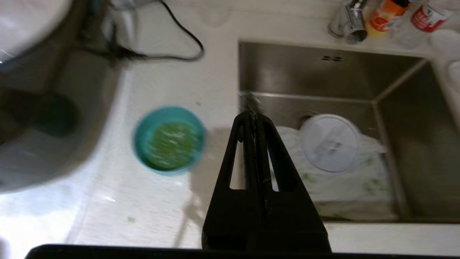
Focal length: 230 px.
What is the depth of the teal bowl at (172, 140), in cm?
37.5
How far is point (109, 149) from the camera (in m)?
0.397
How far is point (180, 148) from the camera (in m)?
0.398
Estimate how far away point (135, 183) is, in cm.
37.8
